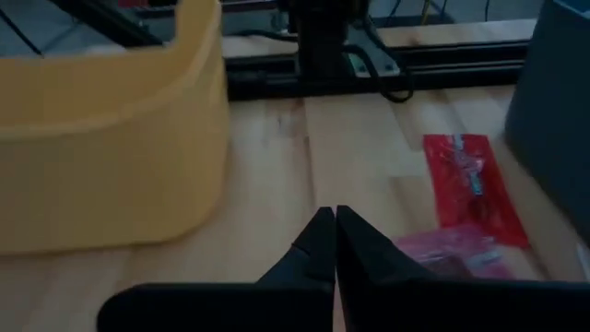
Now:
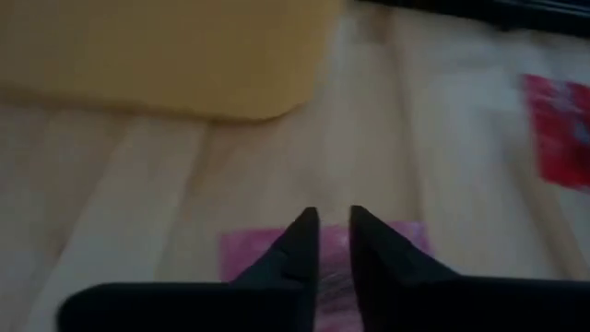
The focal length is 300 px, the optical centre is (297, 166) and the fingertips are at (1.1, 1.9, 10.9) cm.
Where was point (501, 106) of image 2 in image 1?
[403, 171]
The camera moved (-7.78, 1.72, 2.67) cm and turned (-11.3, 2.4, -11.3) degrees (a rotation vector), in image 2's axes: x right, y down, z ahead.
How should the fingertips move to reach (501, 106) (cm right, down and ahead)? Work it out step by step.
Same point in image 1: (403, 171)
Lens distortion: small
Without the rotation = (403, 171) rotated by (11.3, -2.4, 11.3) degrees = (393, 132)
Shift in x = 393 - 501 = -108 px
Pixels from centre = 393 - 297 = 96 px
Depth = (focal length * move right - pixels from centre * move ahead) / shift = (300 * (-7.78) - 96 * 2.67) / (-108) = (-2334 - 256.32) / (-108) = -2590.32 / (-108) = 24.0 cm
Right of the camera ~ 16.6 cm
Down from the camera ~ -4.9 cm
Offset = (right, down, depth) - fingertips = (16.6, -4.9, 24.0) - (1.1, 1.9, 10.9) = (15.5, -6.8, 13.1) cm
Between the fingers? no
